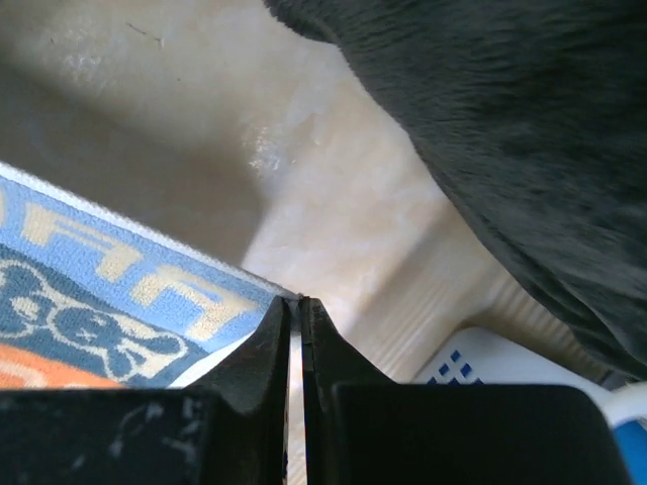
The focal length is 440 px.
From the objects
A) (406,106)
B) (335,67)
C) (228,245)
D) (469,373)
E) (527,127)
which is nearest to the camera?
(527,127)

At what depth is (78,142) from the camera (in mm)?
169

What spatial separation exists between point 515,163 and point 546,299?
0.351 ft

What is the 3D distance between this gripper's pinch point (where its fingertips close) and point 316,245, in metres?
0.071

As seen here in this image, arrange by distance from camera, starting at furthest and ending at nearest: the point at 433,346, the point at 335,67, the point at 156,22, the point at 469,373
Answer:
the point at 433,346 → the point at 469,373 → the point at 335,67 → the point at 156,22

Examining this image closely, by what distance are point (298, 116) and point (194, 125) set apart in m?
0.044

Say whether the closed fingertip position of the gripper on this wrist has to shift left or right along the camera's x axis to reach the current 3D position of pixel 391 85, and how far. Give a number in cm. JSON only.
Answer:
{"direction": "right", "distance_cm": 2.3}

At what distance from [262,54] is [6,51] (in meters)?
0.091

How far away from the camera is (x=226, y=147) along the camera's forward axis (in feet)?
0.609

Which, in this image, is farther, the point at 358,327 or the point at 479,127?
the point at 358,327

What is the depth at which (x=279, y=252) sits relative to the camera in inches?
8.39

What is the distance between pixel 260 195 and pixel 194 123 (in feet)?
0.137

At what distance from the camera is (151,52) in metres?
0.163

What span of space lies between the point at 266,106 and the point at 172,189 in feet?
0.176

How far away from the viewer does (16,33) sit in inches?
5.88

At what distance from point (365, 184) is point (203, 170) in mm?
75

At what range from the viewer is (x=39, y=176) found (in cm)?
17.0

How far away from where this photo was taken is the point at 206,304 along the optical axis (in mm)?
193

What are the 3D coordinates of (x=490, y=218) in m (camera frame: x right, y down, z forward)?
(0.053, -0.008, 0.140)

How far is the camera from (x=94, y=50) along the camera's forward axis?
0.517 feet

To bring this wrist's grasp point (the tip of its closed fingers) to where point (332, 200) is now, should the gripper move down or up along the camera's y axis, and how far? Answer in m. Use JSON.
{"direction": "up", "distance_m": 0.041}

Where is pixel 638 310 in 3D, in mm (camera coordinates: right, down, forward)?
(95, 21, 132)

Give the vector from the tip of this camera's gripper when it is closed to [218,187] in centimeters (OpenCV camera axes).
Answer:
(-3.8, -4.6, 4.3)

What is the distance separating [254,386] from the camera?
0.075 meters

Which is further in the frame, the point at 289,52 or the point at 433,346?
the point at 433,346

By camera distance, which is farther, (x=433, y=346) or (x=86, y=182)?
(x=433, y=346)

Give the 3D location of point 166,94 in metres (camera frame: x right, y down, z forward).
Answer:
(-0.062, -0.058, 0.171)
